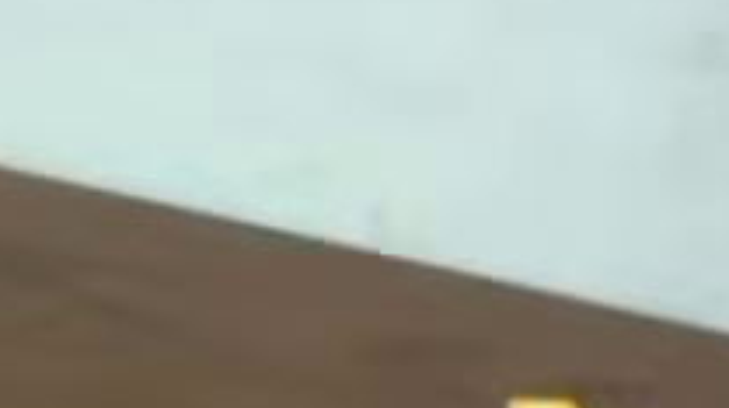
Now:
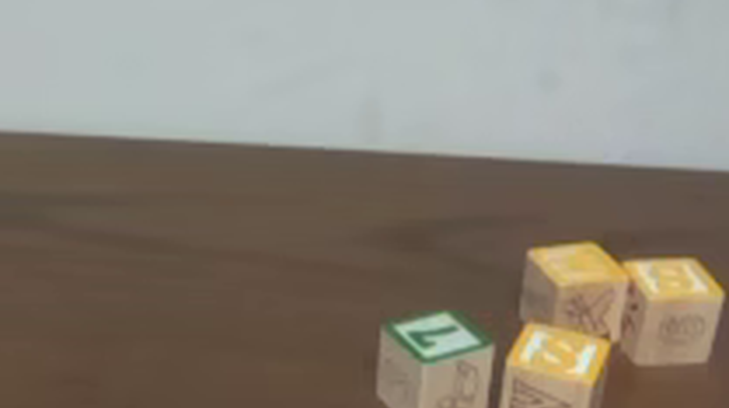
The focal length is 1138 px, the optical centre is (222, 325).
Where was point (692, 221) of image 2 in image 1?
[669, 380]
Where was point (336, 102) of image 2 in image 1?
[348, 202]
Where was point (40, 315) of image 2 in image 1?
[38, 386]
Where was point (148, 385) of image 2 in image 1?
out of view
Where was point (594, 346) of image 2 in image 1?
out of view
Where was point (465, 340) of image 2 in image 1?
out of view
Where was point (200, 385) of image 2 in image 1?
out of view
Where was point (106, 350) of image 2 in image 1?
out of view
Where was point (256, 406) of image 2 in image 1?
out of view
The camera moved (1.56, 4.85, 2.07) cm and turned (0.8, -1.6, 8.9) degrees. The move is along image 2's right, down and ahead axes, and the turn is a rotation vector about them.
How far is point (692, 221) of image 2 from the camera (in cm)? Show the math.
Same point in image 1: (669, 380)
Lens distortion: small
With the camera's turn undone = (669, 380) rotated by (-0.8, 1.6, -8.9) degrees = (711, 323)
Parallax in y = 323 - 221 = 102 px
Pixels from centre = 323 - 325 = -2 px
Depth = (focal length * move down - pixels from centre * move ahead) / parallax = (1138 * 4.85 - (-2) * 2.07) / 102 = (5519.3 - (-4.14)) / 102 = 5523.44 / 102 = 54.2 cm
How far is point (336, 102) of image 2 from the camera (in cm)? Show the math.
Same point in image 1: (348, 202)
Lens distortion: small
With the camera's turn undone = (348, 202) rotated by (-0.8, 1.6, -8.9) degrees = (361, 197)
Parallax in y = 197 - 102 = 95 px
Pixels from centre = 197 - 325 = -128 px
Depth = (focal length * move down - pixels from centre * move ahead) / parallax = (1138 * 4.85 - (-128) * 2.07) / 95 = (5519.3 - (-264.96)) / 95 = 5784.26 / 95 = 60.9 cm
